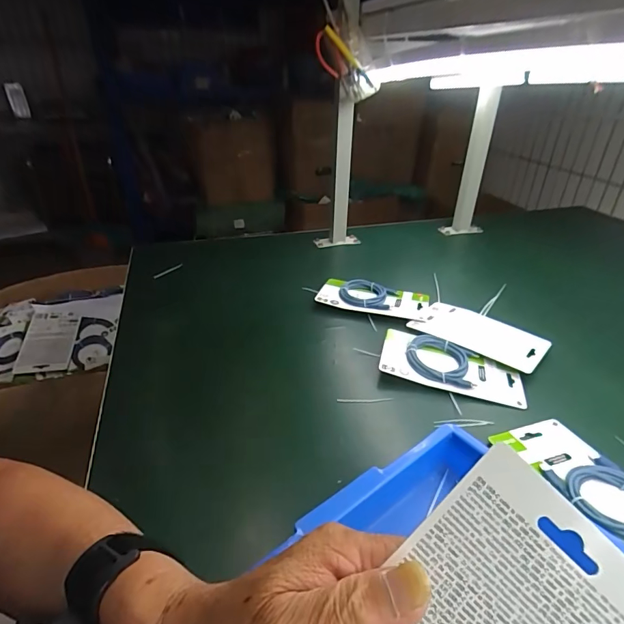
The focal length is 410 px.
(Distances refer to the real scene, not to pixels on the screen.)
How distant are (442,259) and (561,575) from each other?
2.586ft

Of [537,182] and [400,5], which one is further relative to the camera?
[537,182]

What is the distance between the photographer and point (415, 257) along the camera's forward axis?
0.906 metres

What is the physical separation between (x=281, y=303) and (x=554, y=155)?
1.859 metres

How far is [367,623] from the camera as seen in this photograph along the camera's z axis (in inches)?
5.97

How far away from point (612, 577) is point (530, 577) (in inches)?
1.32

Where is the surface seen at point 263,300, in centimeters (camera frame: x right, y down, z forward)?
(-8.5, -2.0, 71.1)

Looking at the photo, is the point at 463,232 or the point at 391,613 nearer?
the point at 391,613

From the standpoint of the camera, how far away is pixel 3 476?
0.314 metres

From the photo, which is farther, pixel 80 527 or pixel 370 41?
pixel 370 41

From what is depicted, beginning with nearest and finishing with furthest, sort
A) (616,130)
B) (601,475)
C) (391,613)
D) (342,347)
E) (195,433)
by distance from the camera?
1. (391,613)
2. (601,475)
3. (195,433)
4. (342,347)
5. (616,130)

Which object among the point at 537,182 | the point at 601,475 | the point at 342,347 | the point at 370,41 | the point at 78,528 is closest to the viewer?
the point at 78,528

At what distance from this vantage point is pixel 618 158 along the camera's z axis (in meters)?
1.692

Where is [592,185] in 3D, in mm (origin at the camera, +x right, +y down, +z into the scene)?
(1253, -566, 1830)

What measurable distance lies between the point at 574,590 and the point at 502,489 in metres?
0.049

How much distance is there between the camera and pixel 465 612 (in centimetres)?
17.1

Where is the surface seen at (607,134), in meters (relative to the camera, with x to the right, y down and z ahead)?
(1.186, -0.712, 1.640)

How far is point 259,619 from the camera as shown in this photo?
16.1 cm

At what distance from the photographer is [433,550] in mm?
173

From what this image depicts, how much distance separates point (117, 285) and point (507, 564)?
117.6 cm

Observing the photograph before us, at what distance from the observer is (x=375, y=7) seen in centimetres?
66.9

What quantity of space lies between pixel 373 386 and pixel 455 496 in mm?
343

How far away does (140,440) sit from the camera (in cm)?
51.5
